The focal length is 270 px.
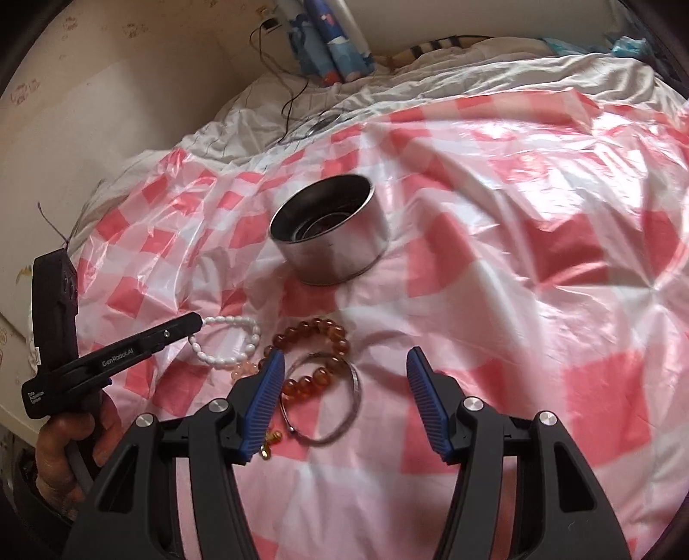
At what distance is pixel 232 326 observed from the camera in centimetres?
23.7

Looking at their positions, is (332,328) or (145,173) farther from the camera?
(145,173)

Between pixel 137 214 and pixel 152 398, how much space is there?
34.5 cm

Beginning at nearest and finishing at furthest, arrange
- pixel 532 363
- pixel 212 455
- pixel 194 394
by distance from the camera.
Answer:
pixel 212 455, pixel 532 363, pixel 194 394

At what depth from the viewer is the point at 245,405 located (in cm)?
7.8

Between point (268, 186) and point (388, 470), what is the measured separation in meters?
0.395

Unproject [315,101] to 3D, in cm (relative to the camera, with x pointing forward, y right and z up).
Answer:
(66.4, -9.6, 58.2)

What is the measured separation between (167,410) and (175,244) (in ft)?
0.961

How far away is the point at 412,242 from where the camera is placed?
0.201m

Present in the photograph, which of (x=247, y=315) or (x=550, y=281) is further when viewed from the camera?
(x=247, y=315)

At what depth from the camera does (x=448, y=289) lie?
0.151 m

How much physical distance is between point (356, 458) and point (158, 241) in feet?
1.396

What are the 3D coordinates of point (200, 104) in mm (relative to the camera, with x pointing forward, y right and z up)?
(739, -580, 734)

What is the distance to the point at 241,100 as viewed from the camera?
0.665m

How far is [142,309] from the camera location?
0.298 m

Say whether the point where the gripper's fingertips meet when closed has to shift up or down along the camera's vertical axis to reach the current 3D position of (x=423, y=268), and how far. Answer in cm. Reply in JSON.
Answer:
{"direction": "up", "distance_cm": 5.1}

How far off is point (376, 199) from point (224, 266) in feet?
0.688

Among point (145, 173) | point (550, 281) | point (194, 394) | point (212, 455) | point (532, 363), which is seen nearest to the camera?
point (212, 455)

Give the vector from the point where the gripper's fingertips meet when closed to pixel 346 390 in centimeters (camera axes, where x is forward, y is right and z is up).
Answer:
(2.3, -0.1, -2.5)

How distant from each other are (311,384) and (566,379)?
0.151 m

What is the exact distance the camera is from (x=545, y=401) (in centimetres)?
8.3

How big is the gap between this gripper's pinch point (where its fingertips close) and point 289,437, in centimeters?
6.8

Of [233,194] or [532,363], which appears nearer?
[532,363]

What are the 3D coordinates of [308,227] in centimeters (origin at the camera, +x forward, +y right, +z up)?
(25.6, -3.7, 6.2)

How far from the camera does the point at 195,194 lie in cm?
44.1

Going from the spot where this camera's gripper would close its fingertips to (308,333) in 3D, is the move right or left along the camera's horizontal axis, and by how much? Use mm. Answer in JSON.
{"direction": "left", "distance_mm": 29}

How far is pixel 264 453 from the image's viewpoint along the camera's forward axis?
0.139m
